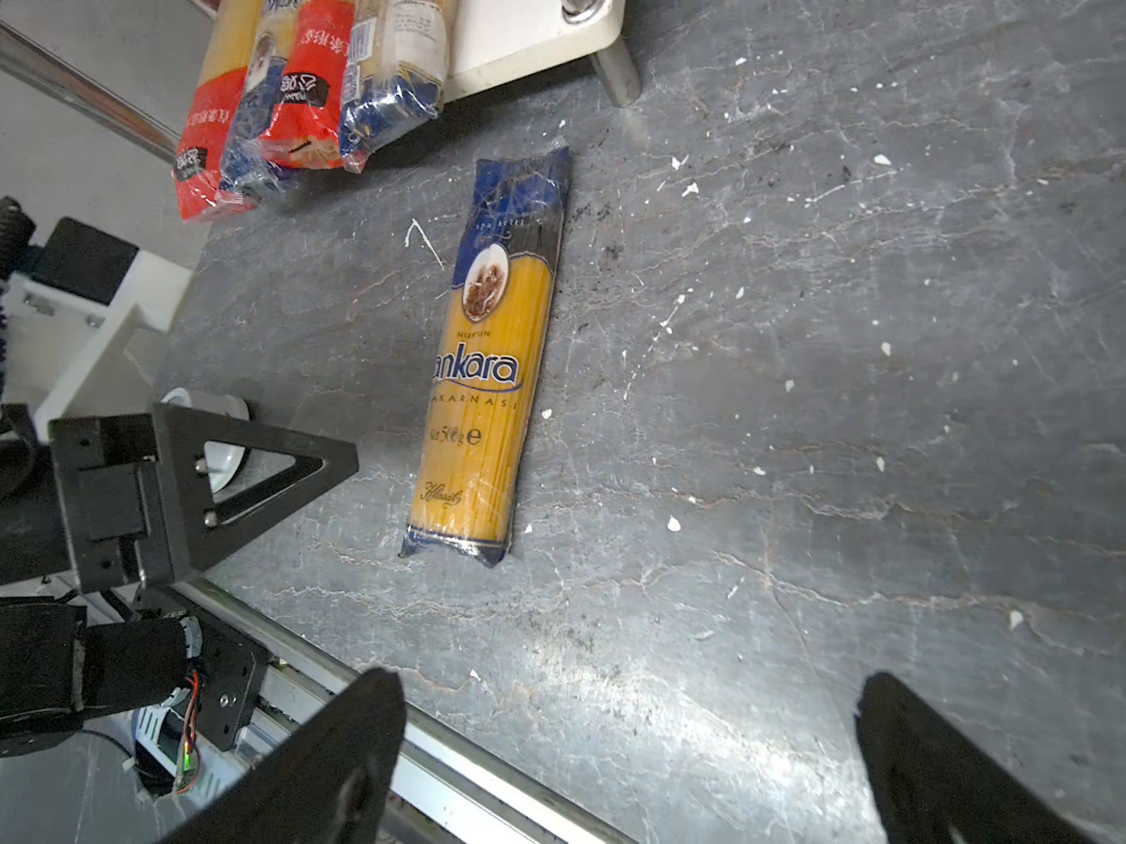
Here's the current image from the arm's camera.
gripper aperture needed for the bag near (488, 361) (m)? Leave out the unit.

0.072

Depth reading at the bag near (488, 361) (m)? Leave out the unit.

0.310

What is the maximum extent of the bag near (488, 361) (m)? Leave out the unit.

0.257

